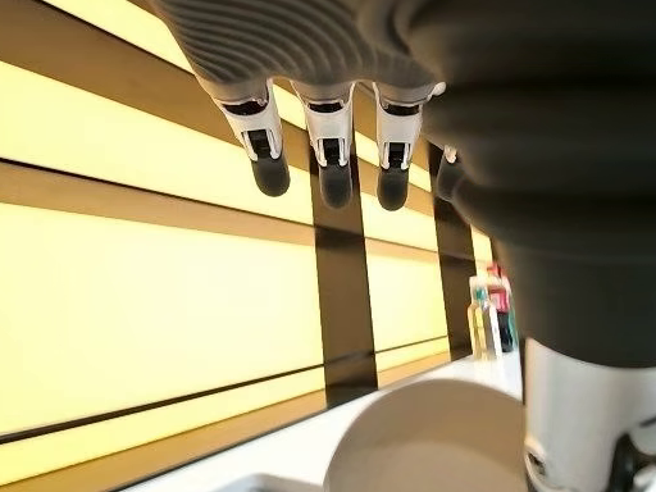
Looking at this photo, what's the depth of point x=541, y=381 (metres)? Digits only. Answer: 0.071
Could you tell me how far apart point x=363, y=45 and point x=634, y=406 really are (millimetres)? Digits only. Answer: 83
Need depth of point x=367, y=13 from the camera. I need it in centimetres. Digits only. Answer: 6.5
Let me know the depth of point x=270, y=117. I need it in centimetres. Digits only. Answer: 14.9
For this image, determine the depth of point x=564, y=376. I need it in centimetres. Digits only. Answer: 6.7
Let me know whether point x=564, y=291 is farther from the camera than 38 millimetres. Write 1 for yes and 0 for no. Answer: 1
